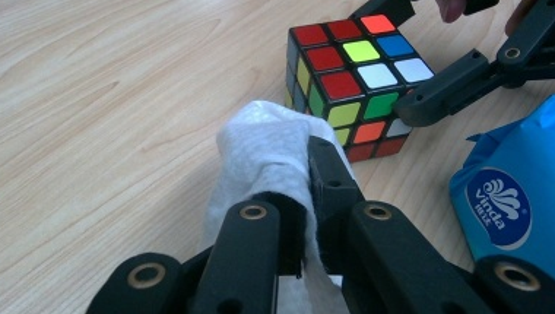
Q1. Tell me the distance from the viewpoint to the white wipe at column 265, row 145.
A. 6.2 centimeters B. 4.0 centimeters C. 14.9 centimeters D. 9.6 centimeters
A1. D

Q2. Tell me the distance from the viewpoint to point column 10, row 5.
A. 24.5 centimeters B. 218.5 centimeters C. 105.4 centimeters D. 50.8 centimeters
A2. A

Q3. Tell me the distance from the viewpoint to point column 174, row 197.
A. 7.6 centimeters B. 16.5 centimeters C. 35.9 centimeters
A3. B

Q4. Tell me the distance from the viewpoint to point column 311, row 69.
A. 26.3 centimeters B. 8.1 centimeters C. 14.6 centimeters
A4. C

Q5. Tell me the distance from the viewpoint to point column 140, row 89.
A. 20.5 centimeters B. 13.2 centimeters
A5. A

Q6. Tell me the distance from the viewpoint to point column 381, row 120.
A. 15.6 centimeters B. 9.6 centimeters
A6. A

